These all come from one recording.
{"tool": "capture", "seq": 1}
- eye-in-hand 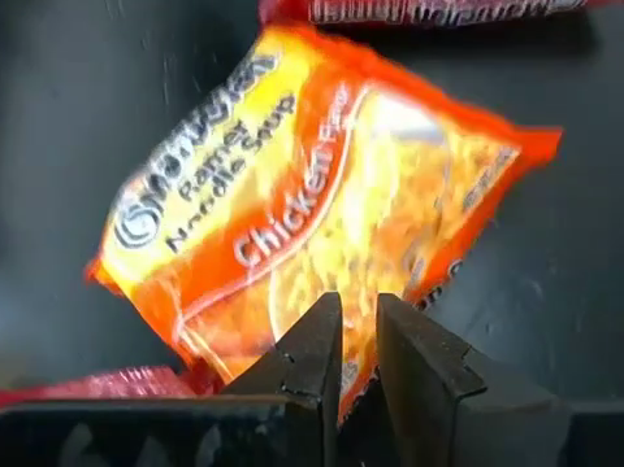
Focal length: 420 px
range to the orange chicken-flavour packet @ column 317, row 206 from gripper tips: 4.0 cm.
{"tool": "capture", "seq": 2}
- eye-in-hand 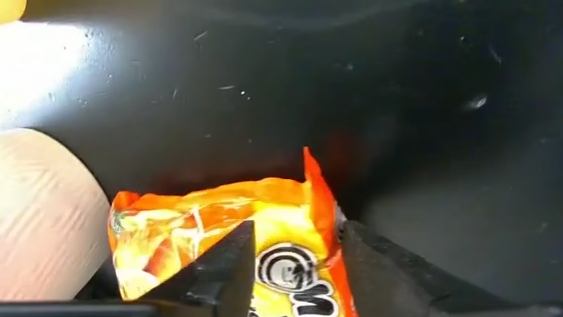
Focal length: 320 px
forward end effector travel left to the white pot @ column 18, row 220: 3.5 cm.
